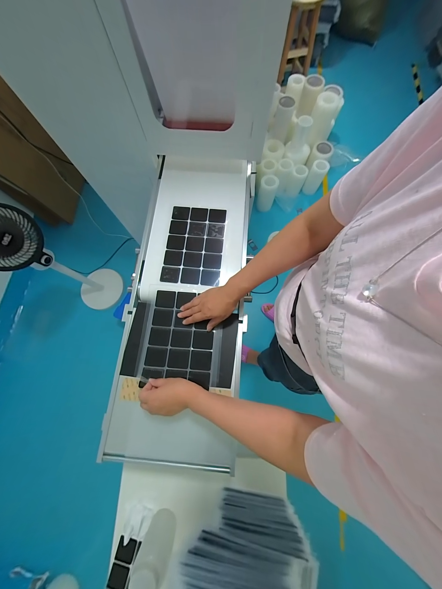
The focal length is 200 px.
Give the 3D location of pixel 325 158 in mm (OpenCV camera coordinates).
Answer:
(689, -896, 1325)

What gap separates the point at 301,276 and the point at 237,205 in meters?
0.480

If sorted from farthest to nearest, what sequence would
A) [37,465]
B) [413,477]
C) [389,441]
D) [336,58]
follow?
[336,58] → [37,465] → [389,441] → [413,477]

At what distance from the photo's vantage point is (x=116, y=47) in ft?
1.417

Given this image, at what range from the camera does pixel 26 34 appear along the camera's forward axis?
448mm

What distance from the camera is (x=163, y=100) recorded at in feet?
2.878

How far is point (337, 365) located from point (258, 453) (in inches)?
8.94

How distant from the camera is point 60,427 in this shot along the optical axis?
1442mm

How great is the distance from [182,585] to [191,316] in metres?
0.432

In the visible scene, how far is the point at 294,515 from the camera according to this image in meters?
0.499

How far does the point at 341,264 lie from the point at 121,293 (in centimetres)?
147.4

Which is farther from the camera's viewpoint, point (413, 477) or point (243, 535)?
point (243, 535)

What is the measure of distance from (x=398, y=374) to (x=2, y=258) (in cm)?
108.0

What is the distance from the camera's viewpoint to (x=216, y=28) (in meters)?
0.547

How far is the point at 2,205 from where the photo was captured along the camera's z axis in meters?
0.667

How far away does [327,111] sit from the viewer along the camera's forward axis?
1.226 m

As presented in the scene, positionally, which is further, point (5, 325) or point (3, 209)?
point (5, 325)

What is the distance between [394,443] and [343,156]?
198.9 centimetres

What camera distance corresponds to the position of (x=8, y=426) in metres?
1.292

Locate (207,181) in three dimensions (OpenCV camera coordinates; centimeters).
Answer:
(-4.7, -40.0, 70.9)

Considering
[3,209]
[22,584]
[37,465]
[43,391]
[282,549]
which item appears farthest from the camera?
[43,391]

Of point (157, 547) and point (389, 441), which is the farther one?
point (157, 547)

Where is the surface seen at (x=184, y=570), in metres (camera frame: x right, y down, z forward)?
(-0.056, 0.418, 0.304)
